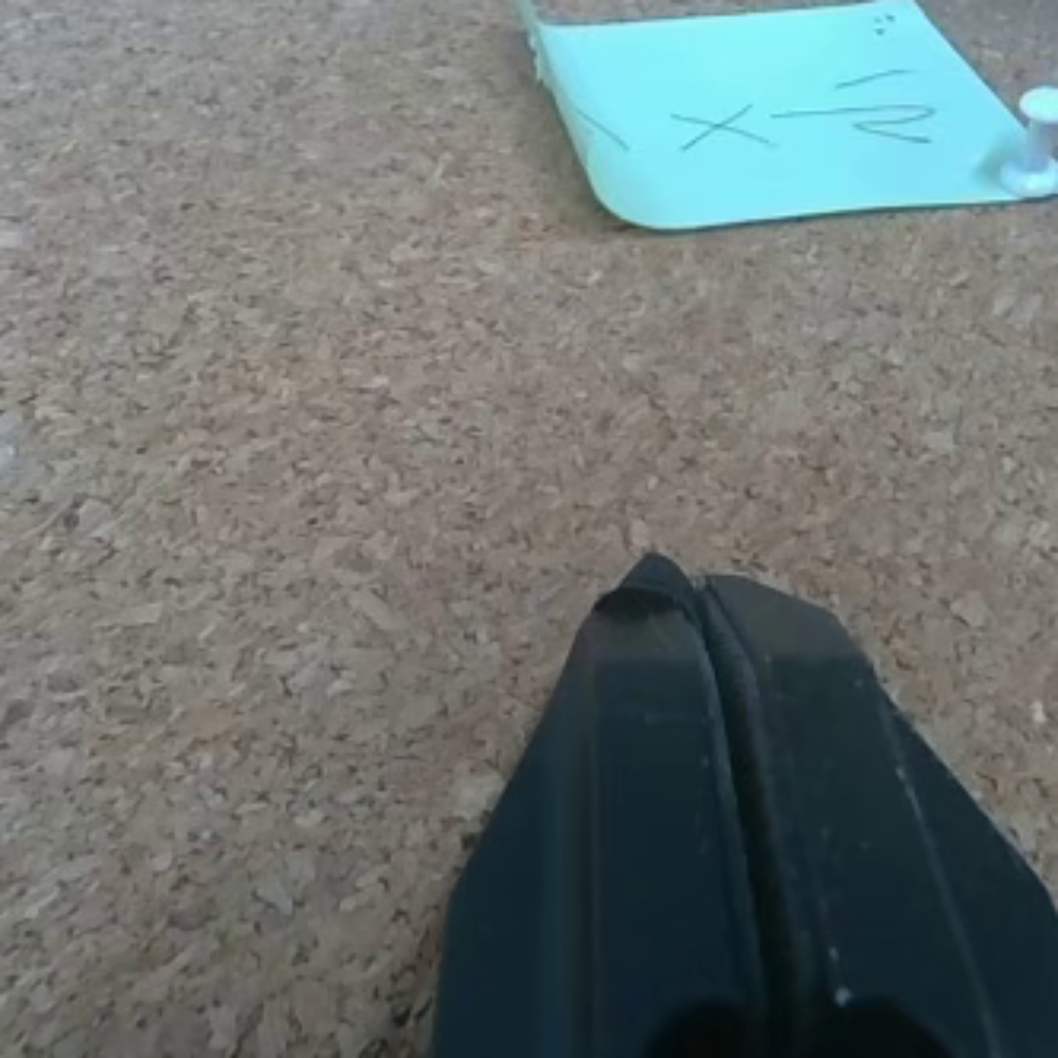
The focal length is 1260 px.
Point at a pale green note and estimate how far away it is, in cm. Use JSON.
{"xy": [824, 109], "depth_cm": 16.9}
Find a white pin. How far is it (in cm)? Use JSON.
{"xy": [1050, 109], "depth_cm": 15.7}
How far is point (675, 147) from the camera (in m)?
0.159
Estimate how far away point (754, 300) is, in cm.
14.0
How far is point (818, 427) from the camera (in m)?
0.128
